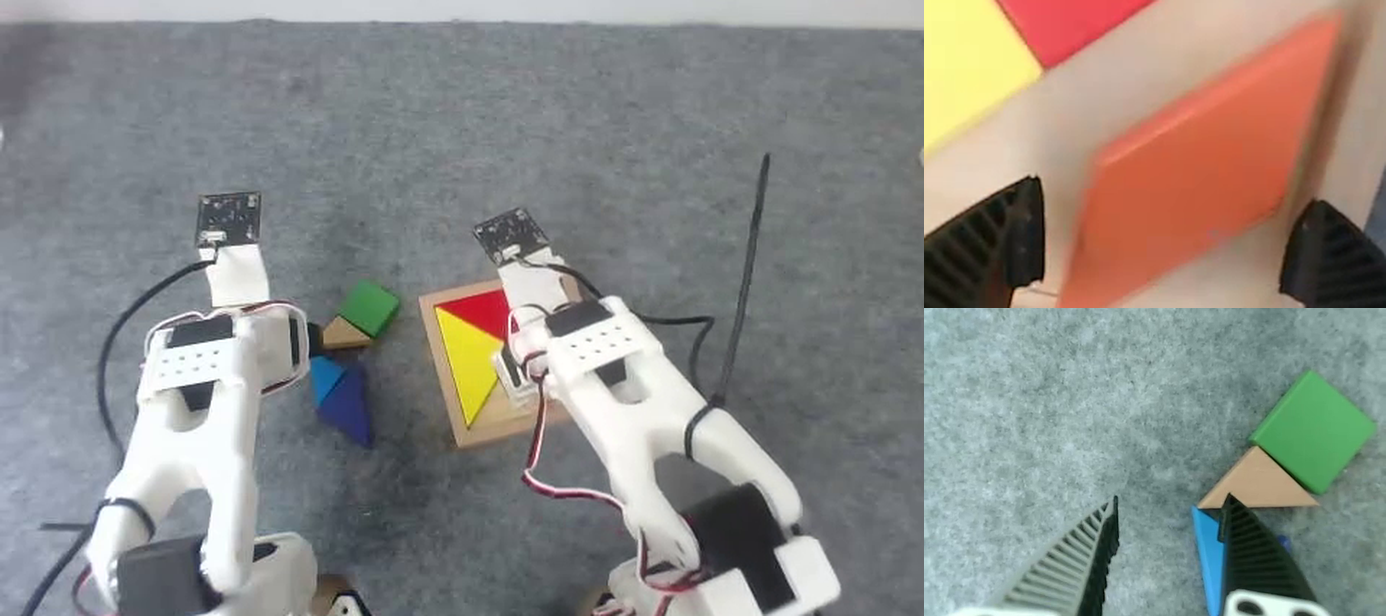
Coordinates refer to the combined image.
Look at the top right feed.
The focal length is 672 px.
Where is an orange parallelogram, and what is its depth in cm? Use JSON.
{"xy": [1201, 168], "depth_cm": 12.1}
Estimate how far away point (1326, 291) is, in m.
0.10
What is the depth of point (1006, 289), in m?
0.11
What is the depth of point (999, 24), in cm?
11.7
